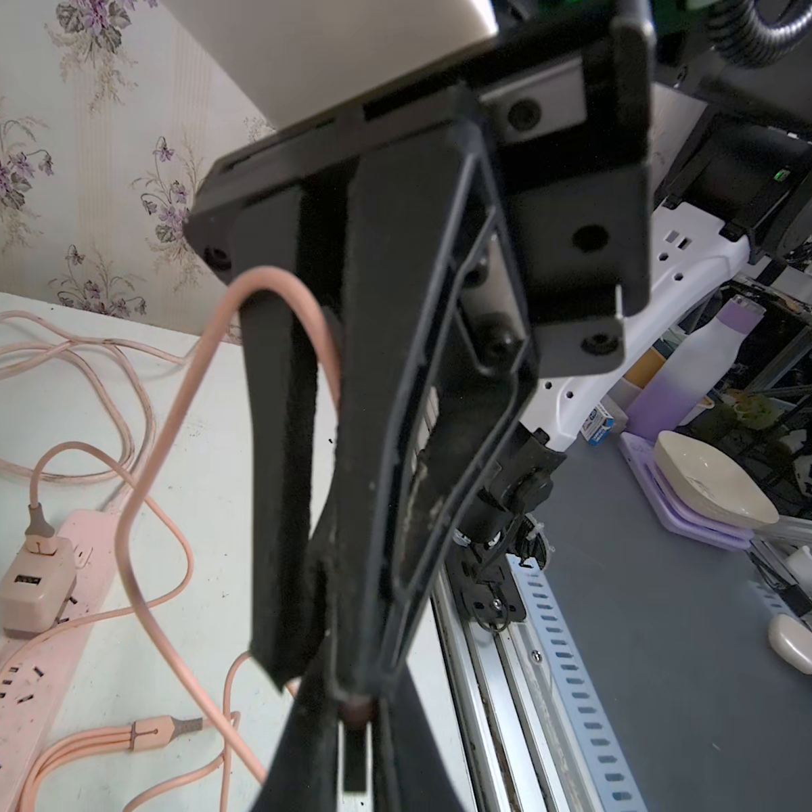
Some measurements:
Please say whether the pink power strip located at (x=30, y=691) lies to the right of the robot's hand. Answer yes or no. No.
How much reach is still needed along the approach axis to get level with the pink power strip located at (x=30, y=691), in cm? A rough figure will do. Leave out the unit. 10
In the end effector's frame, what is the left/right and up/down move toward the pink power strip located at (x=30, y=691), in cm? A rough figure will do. 19 to the left; 17 down
